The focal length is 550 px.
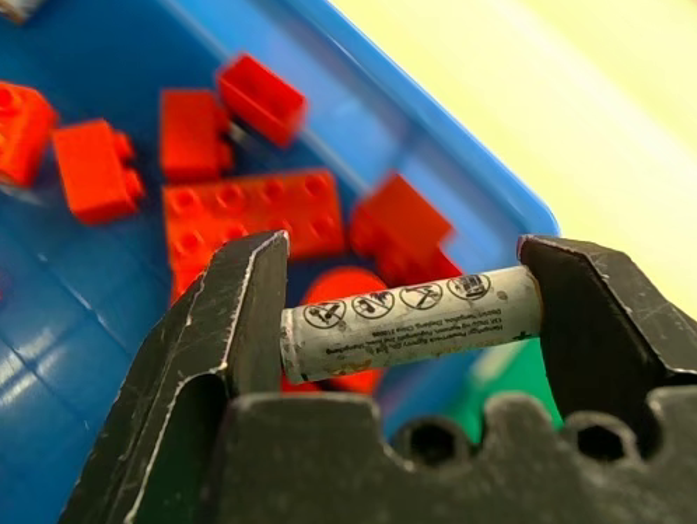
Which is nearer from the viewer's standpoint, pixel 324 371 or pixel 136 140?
pixel 324 371

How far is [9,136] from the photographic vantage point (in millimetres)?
190

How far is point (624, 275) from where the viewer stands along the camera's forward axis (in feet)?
0.248

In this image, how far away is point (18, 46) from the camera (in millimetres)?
210

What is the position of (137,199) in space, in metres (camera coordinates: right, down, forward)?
(-0.076, -0.022, 0.200)

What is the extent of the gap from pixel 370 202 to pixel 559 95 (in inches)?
4.69

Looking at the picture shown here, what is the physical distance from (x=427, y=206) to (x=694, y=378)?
0.126 m

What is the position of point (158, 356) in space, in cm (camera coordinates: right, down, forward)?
(-2.2, 1.1, 6.6)

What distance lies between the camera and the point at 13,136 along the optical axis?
0.622 feet

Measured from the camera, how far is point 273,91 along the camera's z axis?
19.5 centimetres

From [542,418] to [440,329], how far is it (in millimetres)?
42

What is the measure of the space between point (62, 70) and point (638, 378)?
0.726 ft

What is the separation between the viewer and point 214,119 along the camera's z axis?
20.3 cm

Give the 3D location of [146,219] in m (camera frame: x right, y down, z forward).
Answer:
(-0.072, -0.015, 0.198)

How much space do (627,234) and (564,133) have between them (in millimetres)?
51

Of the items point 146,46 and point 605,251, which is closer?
point 605,251

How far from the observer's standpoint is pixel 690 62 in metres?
0.256

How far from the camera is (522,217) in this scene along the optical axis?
21.9 centimetres

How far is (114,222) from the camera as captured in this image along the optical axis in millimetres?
197

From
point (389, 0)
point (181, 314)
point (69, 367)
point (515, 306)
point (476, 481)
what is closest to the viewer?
point (476, 481)

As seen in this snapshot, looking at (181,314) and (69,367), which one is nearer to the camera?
(181,314)

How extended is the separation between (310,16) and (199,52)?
0.049 meters

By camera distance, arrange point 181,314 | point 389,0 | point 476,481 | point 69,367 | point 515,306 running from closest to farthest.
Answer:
point 476,481
point 181,314
point 515,306
point 69,367
point 389,0
